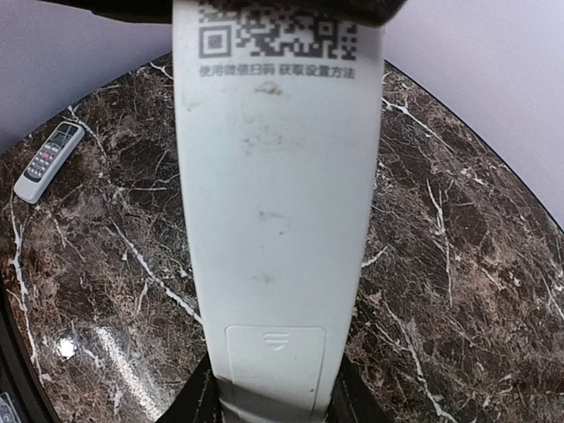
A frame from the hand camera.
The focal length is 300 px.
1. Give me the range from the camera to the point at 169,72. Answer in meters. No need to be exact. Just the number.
0.44
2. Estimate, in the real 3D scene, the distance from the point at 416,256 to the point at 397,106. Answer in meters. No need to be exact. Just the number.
0.25
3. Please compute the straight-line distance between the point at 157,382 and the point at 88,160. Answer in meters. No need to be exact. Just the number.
0.37
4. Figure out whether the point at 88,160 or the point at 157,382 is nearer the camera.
point at 157,382
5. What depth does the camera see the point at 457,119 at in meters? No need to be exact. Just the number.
0.43
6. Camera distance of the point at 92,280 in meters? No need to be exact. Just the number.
0.29
